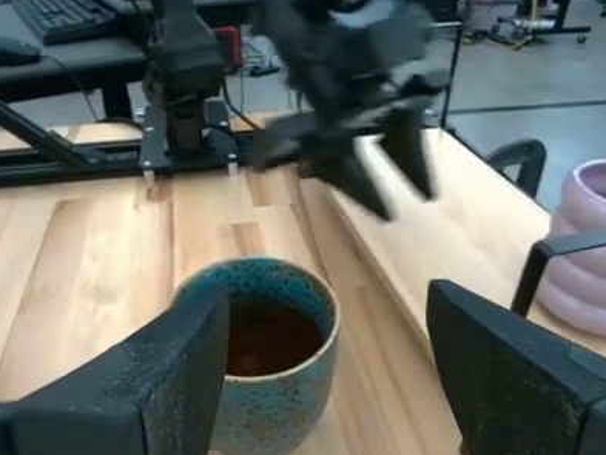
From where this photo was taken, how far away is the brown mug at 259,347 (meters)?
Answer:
0.343 m
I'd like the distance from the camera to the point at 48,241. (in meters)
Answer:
0.524 m
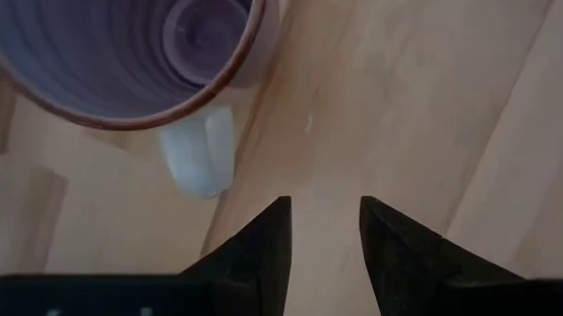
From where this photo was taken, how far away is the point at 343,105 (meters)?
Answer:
0.191 m
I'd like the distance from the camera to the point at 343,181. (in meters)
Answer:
0.198 m
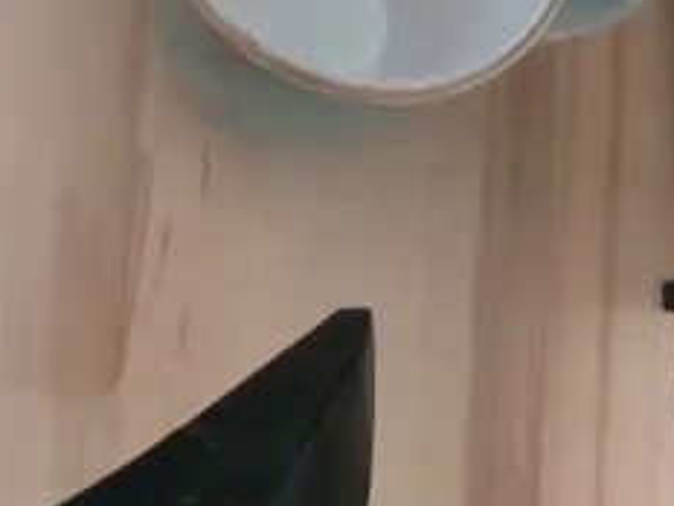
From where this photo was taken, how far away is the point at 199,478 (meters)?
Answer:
0.069 m
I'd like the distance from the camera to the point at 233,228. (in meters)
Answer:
0.303 m
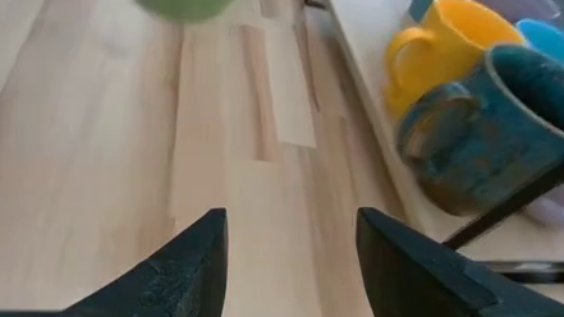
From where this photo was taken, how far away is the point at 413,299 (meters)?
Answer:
0.077 m
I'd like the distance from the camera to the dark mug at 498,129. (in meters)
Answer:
0.268 m
